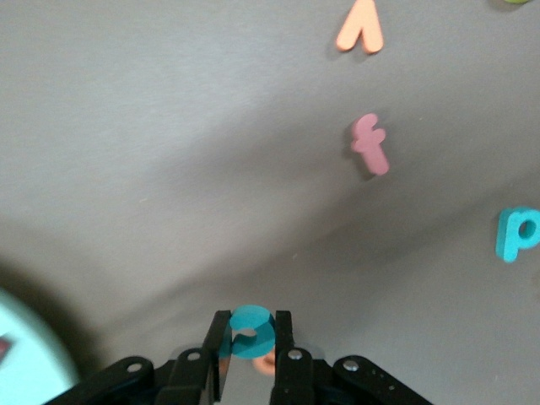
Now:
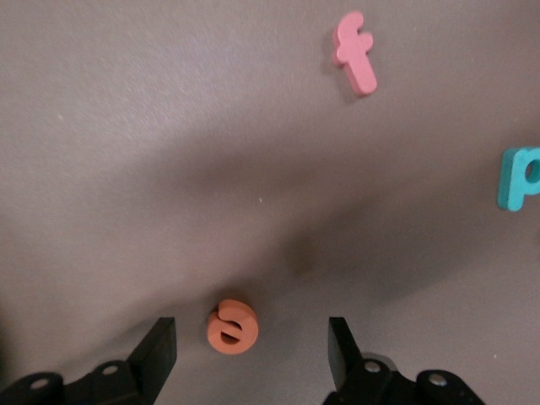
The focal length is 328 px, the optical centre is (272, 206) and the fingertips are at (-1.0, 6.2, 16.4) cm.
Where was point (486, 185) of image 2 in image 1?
[485, 239]
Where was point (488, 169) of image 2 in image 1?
[486, 226]
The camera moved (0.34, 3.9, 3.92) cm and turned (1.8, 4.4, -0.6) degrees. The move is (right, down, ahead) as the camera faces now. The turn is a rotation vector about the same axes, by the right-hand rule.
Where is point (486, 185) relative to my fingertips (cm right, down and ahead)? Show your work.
Same point in image 1: (485, 239)
Lens distortion: small
With the camera's turn undone = (485, 239) rotated by (-1.8, -4.4, 0.6) degrees = (451, 250)
Shift in y = 250 - 185 = 65 px
Pixels from centre = 250 - 206 = 44 px
Depth = (focal length * move down - pixels from centre * move ahead) / shift = (328 * 3.9 - 44 * 3.92) / 65 = (1279.2 - 172.48) / 65 = 1106.72 / 65 = 17.0 cm
Right of the camera = (x - centre x) * depth / focal length = (486 - 272) * 17.0 / 328 = 11.1 cm
Down from the camera = (y - centre y) * depth / focal length = (185 - 206) * 17.0 / 328 = -1.1 cm
Offset = (right, down, depth) - fingertips = (11.1, -1.1, 17.0) - (-1.0, 6.2, 16.4) = (12.1, -7.3, 0.6) cm
Between the fingers? no
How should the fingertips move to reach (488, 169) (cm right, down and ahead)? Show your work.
Same point in image 1: (486, 226)
Lens distortion: small
With the camera's turn undone = (486, 226) rotated by (-1.8, -4.4, 0.6) degrees = (452, 237)
Shift in y = 237 - 169 = 68 px
Pixels from centre = 237 - 206 = 31 px
Depth = (focal length * move down - pixels from centre * move ahead) / shift = (328 * 3.9 - 31 * 3.92) / 68 = (1279.2 - 121.52) / 68 = 1157.68 / 68 = 17.0 cm
Right of the camera ≈ 11.3 cm
Down from the camera ≈ -2.0 cm
Offset = (right, down, depth) - fingertips = (11.3, -2.0, 17.0) - (-1.0, 6.2, 16.4) = (12.3, -8.2, 0.6) cm
Between the fingers? no
